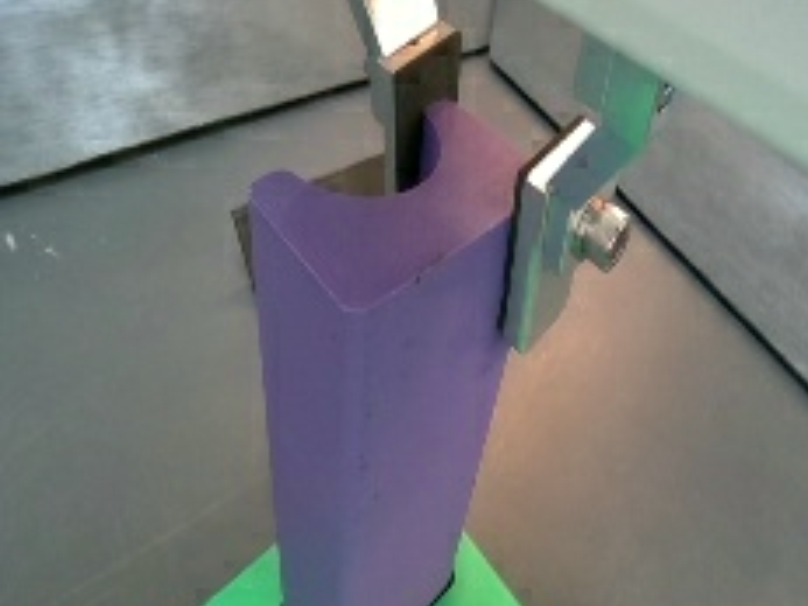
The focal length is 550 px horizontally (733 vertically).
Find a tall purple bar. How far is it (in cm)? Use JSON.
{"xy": [383, 352], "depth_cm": 10.4}
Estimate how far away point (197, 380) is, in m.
0.324
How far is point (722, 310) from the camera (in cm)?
39.7
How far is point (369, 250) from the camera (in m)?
0.103
